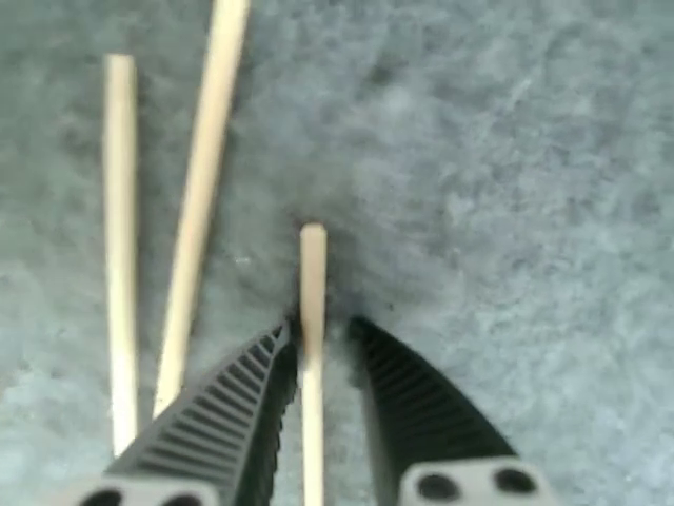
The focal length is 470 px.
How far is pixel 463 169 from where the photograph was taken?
0.10 meters

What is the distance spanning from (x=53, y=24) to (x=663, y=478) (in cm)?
20.6

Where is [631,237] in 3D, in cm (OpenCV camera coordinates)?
(7.0, -0.4, 11.2)

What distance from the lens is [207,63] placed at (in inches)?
3.66

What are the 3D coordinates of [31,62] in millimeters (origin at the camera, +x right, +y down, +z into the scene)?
(-59, -37, 93)

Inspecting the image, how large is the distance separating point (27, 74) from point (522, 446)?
0.512ft

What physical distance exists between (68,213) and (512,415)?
126 mm

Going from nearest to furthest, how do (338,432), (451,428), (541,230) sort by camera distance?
(451,428), (541,230), (338,432)

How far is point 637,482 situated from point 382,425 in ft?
0.38

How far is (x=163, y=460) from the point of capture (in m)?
0.08

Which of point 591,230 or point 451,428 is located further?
point 591,230

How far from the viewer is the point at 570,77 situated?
3.79 inches

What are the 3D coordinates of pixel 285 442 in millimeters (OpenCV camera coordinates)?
(-14, 54, 138)

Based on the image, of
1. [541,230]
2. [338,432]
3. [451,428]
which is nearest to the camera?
[451,428]

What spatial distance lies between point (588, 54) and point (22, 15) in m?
0.11

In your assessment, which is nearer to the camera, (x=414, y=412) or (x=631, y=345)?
(x=414, y=412)

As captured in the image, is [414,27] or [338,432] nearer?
[414,27]

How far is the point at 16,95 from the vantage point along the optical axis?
0.311 feet

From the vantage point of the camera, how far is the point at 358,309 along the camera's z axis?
0.12m

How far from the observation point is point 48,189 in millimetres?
103

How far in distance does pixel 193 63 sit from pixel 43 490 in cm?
13.5

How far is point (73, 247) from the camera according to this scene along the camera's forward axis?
0.358 feet

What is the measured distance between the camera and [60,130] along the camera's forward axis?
3.86 inches
